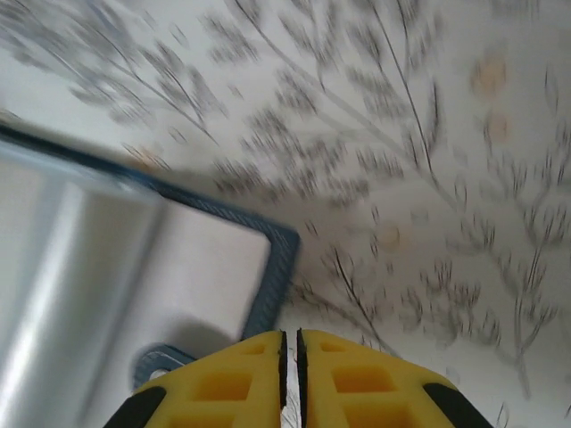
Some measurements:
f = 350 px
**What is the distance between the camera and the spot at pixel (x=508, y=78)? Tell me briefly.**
Maybe 12.4 centimeters.

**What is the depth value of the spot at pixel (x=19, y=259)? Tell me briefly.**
Approximately 12.4 centimeters.

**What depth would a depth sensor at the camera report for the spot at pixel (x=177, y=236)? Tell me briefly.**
Maybe 13.0 centimeters.

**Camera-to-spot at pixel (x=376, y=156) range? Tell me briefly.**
Depth: 12.7 centimeters.

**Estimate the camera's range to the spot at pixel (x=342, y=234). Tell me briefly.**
13.0 centimeters, roughly.

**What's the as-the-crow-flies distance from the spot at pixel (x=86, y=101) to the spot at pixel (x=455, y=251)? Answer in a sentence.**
It's about 15.0 centimeters.

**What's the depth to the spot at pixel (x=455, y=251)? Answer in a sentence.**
I'd estimate 12.8 centimeters.

